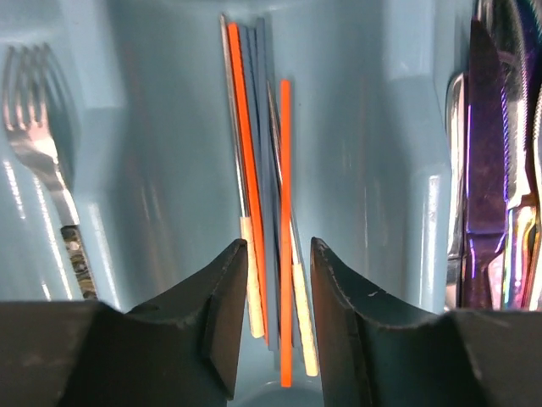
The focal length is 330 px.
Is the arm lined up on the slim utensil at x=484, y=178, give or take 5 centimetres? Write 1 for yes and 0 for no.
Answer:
0
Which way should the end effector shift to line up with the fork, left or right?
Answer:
left
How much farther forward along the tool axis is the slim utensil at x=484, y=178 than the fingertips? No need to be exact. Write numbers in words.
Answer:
four centimetres
